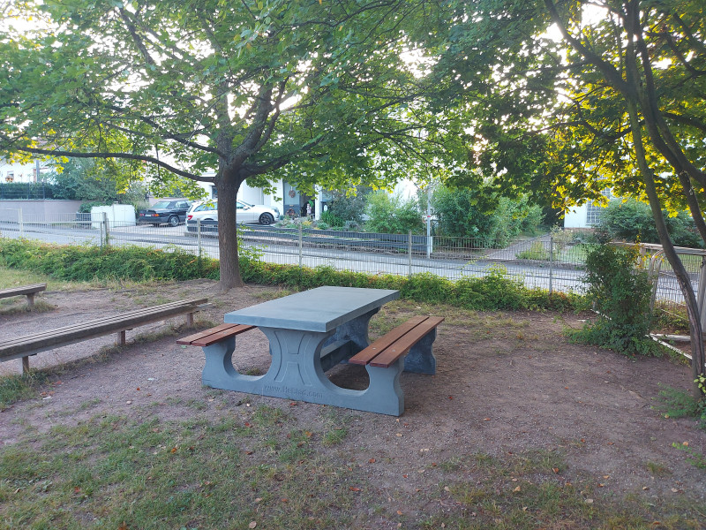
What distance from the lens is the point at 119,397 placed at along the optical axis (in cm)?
501

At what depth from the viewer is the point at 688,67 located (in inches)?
210

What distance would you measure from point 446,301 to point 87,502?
7.59 meters

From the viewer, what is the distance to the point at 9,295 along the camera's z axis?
8.52 metres

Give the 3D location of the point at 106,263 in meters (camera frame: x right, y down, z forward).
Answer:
(-6.32, -0.03, 13.09)

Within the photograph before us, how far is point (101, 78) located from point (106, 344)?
3.94 m

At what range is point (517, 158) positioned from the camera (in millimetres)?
6391

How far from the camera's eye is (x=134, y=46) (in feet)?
31.1

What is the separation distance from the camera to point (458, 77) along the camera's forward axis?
598 cm

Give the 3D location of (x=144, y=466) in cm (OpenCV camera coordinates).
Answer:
(-147, 142, 361)

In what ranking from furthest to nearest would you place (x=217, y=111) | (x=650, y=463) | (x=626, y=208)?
(x=626, y=208) > (x=217, y=111) > (x=650, y=463)

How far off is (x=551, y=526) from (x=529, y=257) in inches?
288

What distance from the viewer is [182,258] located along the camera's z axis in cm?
1285

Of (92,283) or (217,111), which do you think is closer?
(217,111)

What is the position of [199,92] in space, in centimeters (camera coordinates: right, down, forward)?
(-235, -264, 783)

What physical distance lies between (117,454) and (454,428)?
263cm

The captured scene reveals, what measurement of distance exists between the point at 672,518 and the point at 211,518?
2.72 metres

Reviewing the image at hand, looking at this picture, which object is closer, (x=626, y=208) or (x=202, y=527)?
(x=202, y=527)

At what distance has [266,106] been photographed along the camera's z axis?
9.17 m

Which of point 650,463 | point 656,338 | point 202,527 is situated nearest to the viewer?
point 202,527

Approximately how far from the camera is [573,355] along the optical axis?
6.49 meters

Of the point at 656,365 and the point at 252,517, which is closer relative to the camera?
the point at 252,517

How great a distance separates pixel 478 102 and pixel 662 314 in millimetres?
4259
